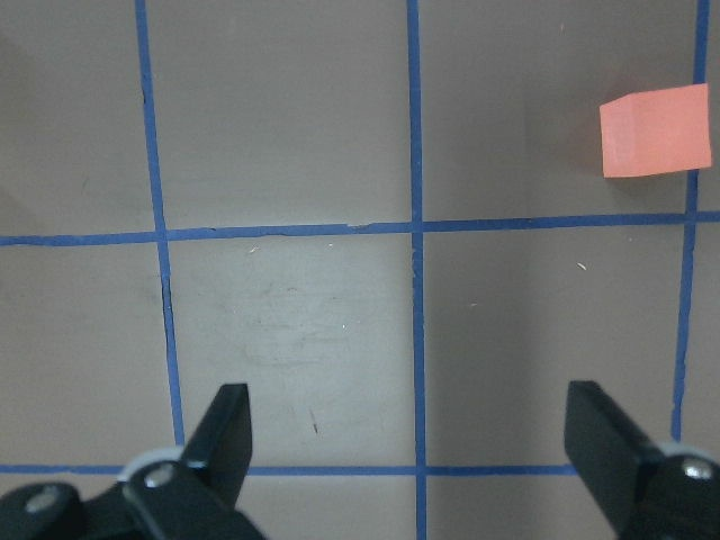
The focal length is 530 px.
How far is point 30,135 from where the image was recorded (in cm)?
48.6

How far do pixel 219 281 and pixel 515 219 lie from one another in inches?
10.96

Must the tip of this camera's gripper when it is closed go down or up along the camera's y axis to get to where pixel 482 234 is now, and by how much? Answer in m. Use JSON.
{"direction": "up", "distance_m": 0.069}

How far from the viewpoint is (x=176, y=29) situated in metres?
0.463

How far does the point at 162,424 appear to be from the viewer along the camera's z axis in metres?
0.521

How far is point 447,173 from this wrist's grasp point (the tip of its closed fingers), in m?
0.337

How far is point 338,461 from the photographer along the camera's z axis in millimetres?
516

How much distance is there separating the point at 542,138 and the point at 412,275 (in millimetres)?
165

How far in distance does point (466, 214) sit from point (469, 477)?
255 mm

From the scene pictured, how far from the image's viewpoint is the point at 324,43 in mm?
457

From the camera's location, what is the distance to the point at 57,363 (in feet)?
1.701

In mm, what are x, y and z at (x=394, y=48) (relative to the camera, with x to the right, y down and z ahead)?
(22, -190, 455)

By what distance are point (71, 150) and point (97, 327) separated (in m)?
0.169

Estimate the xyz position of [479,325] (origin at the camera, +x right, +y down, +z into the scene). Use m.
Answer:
(0.102, 0.053, 0.487)

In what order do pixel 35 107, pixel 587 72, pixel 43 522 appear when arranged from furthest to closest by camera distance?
pixel 35 107
pixel 587 72
pixel 43 522

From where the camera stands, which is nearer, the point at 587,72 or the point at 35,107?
the point at 587,72

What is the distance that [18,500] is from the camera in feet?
0.300

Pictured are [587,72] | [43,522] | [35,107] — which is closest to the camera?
[43,522]

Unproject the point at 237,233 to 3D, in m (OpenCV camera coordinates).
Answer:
(-0.122, -0.032, 0.488)

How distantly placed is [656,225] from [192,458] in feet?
1.528

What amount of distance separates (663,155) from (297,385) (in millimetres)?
369

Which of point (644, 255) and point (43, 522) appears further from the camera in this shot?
point (644, 255)

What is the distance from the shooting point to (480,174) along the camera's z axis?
18.36 inches

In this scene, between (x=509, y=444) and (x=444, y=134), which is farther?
(x=509, y=444)

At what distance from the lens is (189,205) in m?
0.486

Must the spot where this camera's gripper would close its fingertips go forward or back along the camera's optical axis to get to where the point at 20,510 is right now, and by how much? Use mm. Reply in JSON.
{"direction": "back", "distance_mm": 70}

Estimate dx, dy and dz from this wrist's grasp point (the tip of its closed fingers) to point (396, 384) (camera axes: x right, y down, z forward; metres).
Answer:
(0.014, 0.072, 0.341)
